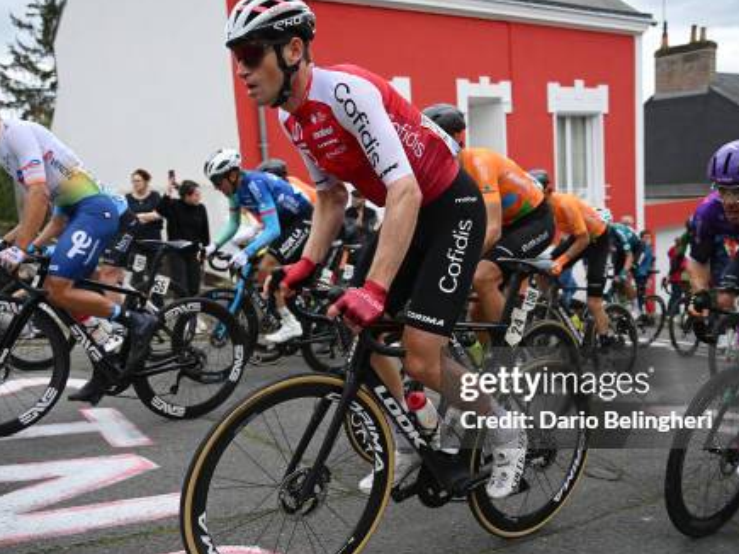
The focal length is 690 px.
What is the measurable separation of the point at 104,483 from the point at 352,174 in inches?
90.8

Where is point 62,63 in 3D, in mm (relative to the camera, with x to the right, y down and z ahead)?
(-7936, -5499, 17692)

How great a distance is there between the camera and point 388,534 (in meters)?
3.28

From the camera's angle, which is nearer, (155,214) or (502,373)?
(502,373)

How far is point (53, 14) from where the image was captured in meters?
32.0

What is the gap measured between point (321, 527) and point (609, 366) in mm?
5822

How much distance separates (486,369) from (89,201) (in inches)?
123

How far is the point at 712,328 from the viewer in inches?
140

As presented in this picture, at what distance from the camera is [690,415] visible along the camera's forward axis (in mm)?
3178

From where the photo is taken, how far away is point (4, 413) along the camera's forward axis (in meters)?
4.78

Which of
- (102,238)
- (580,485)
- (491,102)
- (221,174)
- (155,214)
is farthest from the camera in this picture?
(491,102)

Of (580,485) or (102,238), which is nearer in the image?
(580,485)

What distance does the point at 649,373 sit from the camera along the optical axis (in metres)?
8.49

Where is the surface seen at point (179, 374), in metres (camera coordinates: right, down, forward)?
(-1.41, 0.73, 5.10)

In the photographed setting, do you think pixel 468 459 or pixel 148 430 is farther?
pixel 148 430

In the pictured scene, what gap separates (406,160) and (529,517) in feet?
6.02

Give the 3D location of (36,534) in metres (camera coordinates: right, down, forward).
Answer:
(-1.56, 1.20, 3.18)

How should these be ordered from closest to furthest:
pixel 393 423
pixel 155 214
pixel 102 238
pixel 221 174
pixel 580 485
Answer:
1. pixel 393 423
2. pixel 580 485
3. pixel 102 238
4. pixel 221 174
5. pixel 155 214

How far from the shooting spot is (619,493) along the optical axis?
3905 mm

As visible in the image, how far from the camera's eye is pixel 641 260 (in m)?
12.7

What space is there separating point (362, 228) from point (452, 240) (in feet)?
21.8

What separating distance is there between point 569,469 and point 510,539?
50 centimetres

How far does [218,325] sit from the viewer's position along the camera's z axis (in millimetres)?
5220
